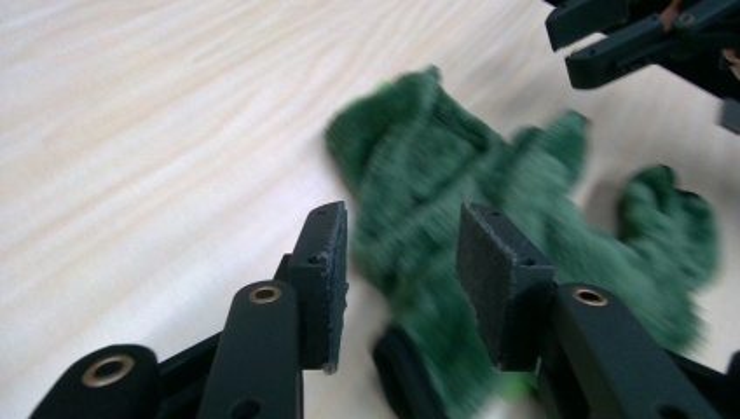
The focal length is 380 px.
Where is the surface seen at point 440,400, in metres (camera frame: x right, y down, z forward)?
(0.028, 0.076, 0.150)

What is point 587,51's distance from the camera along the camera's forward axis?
0.605 ft

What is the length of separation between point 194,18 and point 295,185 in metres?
0.166

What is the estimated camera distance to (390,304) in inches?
7.52

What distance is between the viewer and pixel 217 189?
0.684 ft

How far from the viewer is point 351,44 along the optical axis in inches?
11.55

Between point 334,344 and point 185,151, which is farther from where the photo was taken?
point 185,151

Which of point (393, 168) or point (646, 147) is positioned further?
point (646, 147)

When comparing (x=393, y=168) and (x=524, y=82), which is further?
(x=524, y=82)

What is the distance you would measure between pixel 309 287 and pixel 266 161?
16.3 centimetres

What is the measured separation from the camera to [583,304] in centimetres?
6.7

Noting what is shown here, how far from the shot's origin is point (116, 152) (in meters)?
0.209

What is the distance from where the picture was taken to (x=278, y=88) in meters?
0.256

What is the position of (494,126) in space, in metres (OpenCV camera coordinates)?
(0.090, -0.060, 0.275)

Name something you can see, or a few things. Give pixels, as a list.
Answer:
- blurred garment [489,199]

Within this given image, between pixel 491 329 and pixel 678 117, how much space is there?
356mm

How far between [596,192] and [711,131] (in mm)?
159

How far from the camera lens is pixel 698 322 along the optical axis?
0.212 m
